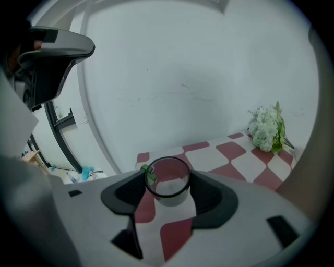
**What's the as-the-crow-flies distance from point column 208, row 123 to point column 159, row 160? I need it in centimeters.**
47.6 cm

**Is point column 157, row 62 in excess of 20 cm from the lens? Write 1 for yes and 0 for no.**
1

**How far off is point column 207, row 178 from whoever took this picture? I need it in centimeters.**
6.4 cm

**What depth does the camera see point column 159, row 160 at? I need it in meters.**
0.098 m

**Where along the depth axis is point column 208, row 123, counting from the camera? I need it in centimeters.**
47.3 cm

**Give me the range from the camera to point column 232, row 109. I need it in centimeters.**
45.8 cm

